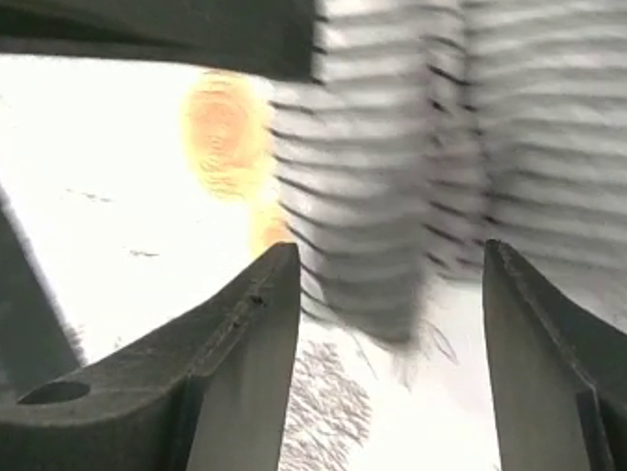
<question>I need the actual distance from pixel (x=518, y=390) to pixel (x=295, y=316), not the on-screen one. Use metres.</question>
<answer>Roughly 0.050 metres.</answer>
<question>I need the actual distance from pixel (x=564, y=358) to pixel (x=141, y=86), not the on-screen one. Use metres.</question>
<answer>Roughly 0.192 metres.</answer>
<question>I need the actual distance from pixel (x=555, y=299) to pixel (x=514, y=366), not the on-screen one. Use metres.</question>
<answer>Roughly 0.012 metres.</answer>
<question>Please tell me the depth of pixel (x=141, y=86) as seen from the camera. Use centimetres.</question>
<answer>Roughly 24.5 centimetres.</answer>
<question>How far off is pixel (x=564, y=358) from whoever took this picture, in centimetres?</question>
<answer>Roughly 8.5 centimetres.</answer>
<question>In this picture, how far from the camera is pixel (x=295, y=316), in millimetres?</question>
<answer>Roughly 142 millimetres.</answer>
